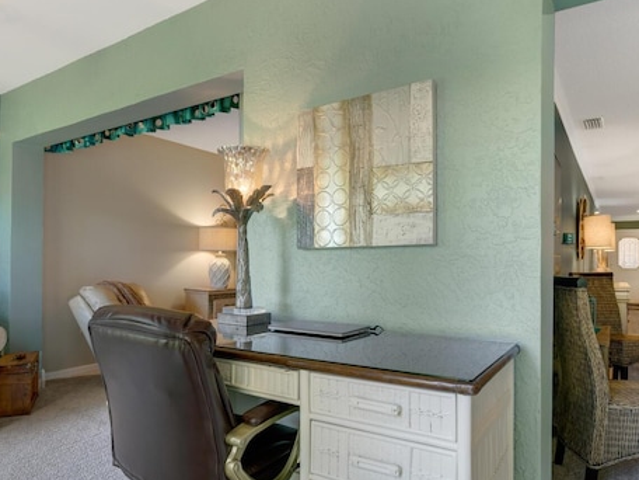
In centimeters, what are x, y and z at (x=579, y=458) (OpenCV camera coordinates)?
(139, 118, 251)

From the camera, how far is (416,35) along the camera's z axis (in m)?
1.90

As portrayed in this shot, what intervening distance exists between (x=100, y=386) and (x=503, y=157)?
3869 millimetres

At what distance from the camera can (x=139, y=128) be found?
3365mm

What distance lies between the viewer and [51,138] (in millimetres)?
3650

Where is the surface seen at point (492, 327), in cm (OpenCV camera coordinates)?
(62, 32, 169)

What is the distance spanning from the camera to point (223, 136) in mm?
5040

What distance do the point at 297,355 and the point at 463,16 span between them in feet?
4.58

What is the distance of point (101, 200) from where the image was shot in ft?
15.0

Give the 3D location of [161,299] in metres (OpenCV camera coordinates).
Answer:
(-1.79, 0.68, 5.08)

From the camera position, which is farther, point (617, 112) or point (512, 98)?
point (617, 112)

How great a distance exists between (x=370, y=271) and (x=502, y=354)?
668mm

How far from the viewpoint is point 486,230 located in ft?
5.64

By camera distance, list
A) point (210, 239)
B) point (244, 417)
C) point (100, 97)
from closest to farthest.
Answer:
1. point (244, 417)
2. point (100, 97)
3. point (210, 239)

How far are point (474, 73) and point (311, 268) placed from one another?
1.03 metres

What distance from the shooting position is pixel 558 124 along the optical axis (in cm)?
396

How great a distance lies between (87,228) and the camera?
14.6 ft

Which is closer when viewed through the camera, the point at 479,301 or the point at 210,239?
the point at 479,301

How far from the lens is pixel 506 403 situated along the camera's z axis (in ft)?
5.11

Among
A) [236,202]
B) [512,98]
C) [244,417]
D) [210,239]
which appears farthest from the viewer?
[210,239]

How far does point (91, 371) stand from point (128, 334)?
3746 millimetres

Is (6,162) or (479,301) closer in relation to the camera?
(479,301)

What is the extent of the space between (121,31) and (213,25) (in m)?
0.76
